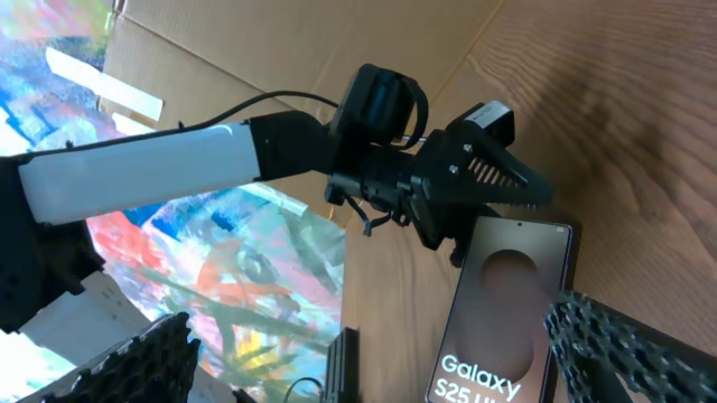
[request] how far should the hand go to the side and up or down to be in front of the phone at pixel 494,368
[reply] right by 0.099 m and down by 0.147 m
[request] From the tips of the fingers, how far forward along the approach axis is the phone at pixel 494,368?
[reply] 0.115 m
